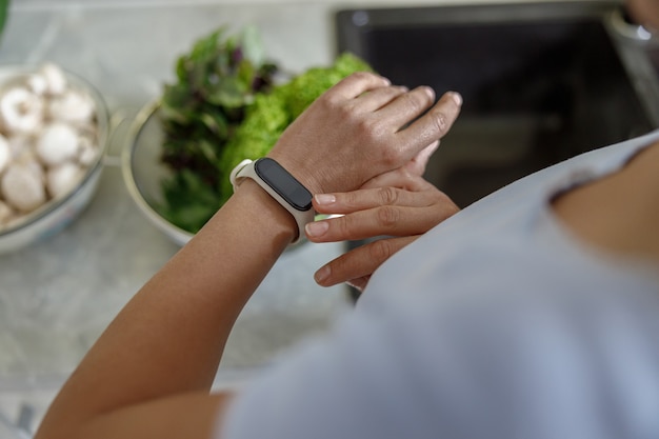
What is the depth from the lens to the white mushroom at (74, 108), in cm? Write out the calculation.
Edge pixels: (49, 106), (94, 106)
True size across the line of sight ≈ 6.3 cm
Size in pixels = 94 - 49 = 45 px
Focal length ≈ 640 px
Depth = focal length * true size / size in pixels = 640 * 6.3 / 45 = 89.6 cm
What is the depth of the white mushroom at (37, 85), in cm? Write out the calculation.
Edge pixels: (37, 73), (37, 94)
True size across the line of sight ≈ 3.0 cm
Size in pixels = 94 - 73 = 21 px
Depth = focal length * true size / size in pixels = 640 * 3.0 / 21 = 91.4 cm
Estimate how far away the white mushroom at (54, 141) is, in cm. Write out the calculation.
Edge pixels: (56, 122), (56, 164)
True size across the line of sight ≈ 5.5 cm
Size in pixels = 164 - 122 = 42 px
Depth = focal length * true size / size in pixels = 640 * 5.5 / 42 = 83.8 cm
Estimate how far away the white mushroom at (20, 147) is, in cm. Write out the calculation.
Edge pixels: (9, 147), (33, 140)
True size across the line of sight ≈ 3.3 cm
Size in pixels = sqrt((33 - 9)^2 + (147 - 140)^2) = 25 px
Depth = focal length * true size / size in pixels = 640 * 3.3 / 25 = 84.5 cm
